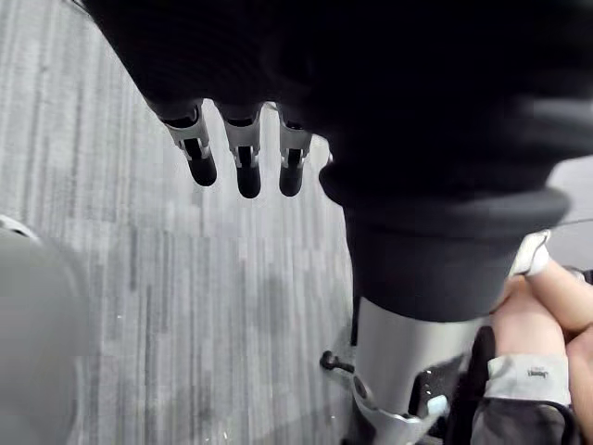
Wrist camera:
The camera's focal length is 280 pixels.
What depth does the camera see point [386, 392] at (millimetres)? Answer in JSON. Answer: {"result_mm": 100}
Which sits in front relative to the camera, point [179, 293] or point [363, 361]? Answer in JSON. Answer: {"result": "point [363, 361]"}
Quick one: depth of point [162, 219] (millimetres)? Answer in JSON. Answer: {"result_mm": 667}
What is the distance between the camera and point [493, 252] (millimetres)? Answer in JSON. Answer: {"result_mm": 67}
